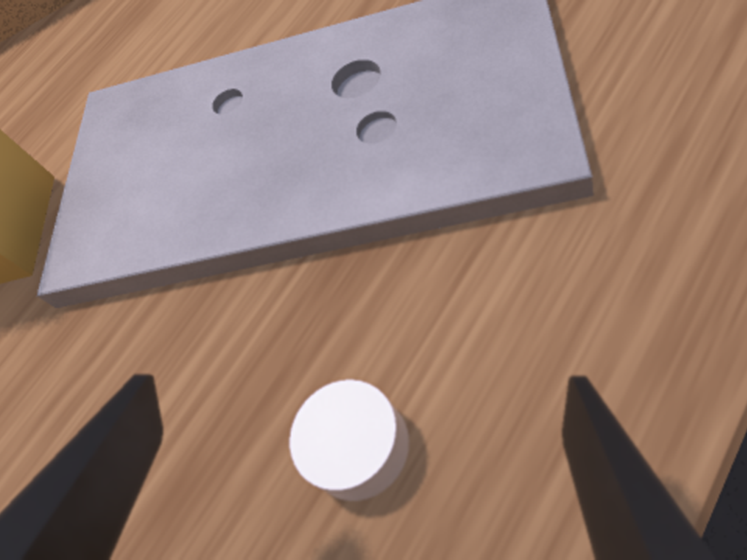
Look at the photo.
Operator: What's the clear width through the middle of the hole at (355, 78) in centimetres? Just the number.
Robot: 1.7
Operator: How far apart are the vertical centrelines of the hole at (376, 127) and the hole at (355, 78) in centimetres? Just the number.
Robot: 2.4
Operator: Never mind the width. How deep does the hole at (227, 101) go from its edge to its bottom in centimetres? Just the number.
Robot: 0.4
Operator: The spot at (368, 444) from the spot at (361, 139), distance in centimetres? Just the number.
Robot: 9.9
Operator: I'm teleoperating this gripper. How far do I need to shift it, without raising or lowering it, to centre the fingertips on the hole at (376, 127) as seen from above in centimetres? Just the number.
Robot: 10.1
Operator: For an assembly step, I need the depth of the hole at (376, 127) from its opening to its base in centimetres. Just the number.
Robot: 0.3
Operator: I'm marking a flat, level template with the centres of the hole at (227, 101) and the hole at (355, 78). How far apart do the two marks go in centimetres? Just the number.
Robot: 4.7
